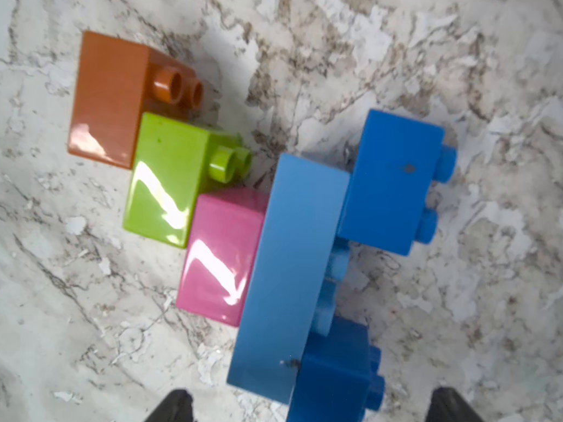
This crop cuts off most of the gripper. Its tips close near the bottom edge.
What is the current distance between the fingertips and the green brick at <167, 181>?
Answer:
69 mm.
